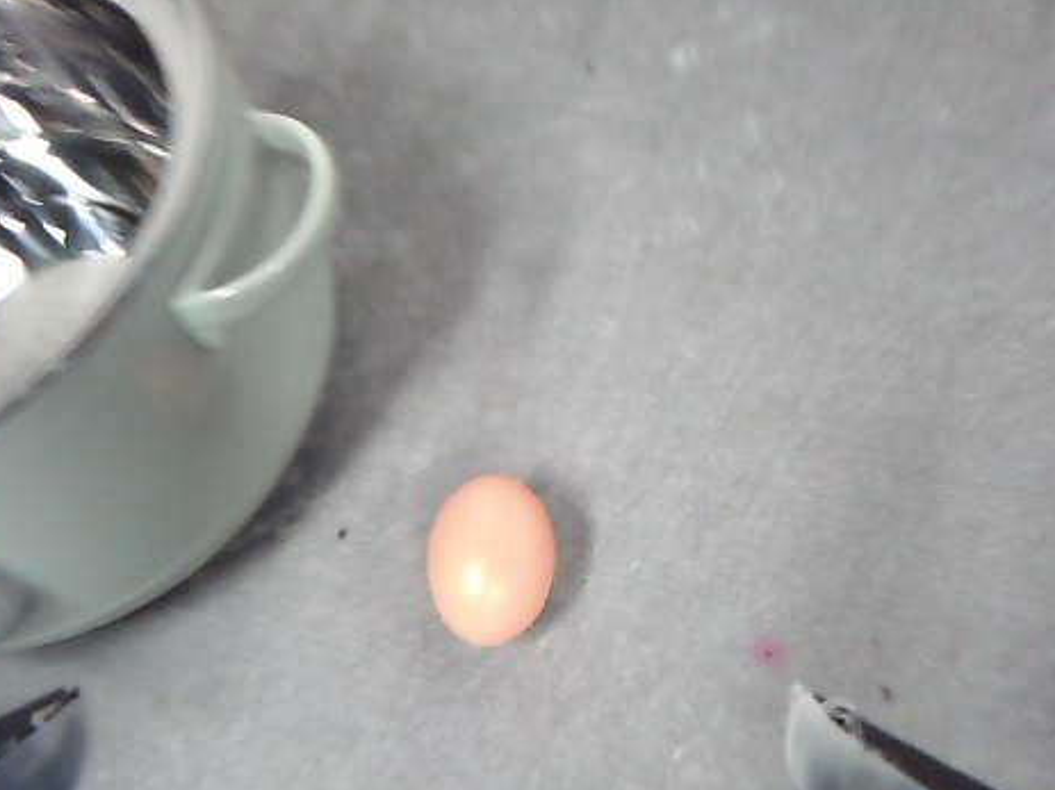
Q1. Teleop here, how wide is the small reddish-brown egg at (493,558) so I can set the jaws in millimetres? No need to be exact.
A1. Close to 43 millimetres.

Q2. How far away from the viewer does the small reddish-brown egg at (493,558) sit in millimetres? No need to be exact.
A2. Depth: 329 millimetres.

